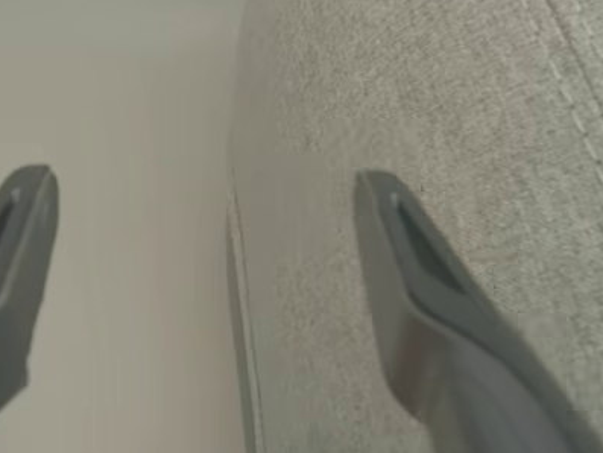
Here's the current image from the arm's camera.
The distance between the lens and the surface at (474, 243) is 0.156 metres.
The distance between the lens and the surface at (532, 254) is 0.147 metres.
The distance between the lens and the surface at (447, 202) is 0.163 metres.
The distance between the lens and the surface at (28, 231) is 0.090 metres.
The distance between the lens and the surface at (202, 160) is 0.505 metres.
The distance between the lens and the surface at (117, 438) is 0.412 metres.
